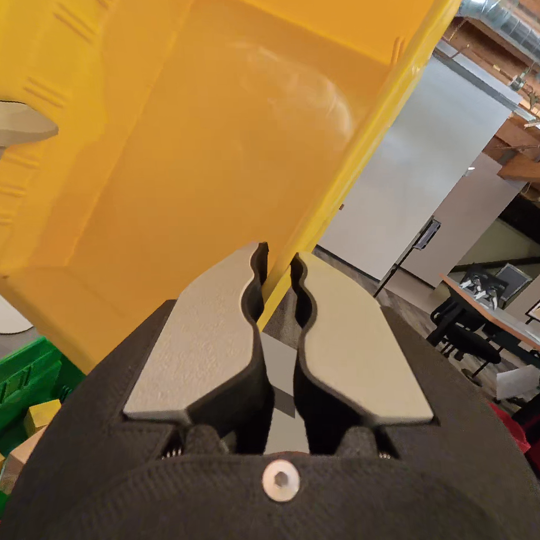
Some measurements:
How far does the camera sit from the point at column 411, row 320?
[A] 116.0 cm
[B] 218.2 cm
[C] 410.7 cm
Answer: C
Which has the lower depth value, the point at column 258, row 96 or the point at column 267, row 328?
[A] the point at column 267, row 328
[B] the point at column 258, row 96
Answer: B
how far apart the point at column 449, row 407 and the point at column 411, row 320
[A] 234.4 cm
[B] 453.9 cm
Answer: B
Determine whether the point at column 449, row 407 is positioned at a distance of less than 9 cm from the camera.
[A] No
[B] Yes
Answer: B
